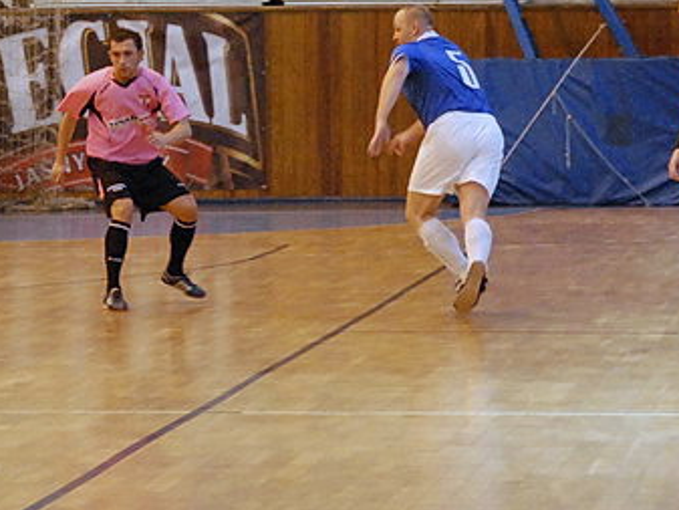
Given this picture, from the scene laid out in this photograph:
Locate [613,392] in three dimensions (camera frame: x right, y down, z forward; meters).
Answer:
(1.27, 0.63, 10.45)

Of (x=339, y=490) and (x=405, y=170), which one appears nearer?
(x=339, y=490)

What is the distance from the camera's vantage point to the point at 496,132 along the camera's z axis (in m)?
13.9

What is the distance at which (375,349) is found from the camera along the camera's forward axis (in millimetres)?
12051

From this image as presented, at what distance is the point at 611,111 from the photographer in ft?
75.3

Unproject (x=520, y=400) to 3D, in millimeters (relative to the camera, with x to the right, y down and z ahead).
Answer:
(826, 662, 10259)

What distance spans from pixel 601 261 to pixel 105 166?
169 inches

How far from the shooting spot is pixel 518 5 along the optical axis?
23.9 metres

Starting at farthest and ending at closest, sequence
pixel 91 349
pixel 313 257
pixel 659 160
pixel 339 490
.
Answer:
pixel 659 160 → pixel 313 257 → pixel 91 349 → pixel 339 490

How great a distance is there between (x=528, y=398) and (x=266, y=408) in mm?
1213

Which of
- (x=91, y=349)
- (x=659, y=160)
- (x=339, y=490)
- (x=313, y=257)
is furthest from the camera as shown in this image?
(x=659, y=160)

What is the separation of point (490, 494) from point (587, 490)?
1.16 ft

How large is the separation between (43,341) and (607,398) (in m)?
3.73

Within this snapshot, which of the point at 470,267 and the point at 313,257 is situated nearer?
the point at 470,267

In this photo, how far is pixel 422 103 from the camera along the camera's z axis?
13771 millimetres

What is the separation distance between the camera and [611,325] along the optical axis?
512 inches

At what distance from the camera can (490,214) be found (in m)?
21.9

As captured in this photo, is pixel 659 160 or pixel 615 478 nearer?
pixel 615 478

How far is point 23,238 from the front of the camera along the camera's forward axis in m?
19.8

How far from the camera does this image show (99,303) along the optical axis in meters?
14.5

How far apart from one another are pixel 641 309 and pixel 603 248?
4128 mm

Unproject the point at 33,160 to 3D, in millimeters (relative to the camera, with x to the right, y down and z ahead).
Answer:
(-3299, -1018, 23745)

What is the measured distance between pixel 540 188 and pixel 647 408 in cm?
1314
